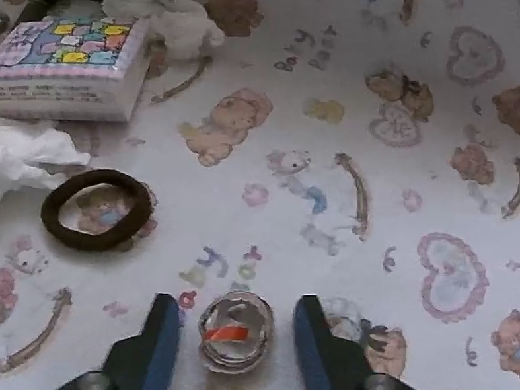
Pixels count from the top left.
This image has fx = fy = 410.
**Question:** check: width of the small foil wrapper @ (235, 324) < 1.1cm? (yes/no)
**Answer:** No.

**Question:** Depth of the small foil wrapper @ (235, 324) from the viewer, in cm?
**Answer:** 11.6cm.

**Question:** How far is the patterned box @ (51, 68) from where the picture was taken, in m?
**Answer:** 0.149m.

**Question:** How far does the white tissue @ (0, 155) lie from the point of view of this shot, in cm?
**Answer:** 13.7cm.

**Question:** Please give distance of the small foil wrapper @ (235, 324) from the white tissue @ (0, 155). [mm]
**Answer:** 108mm.

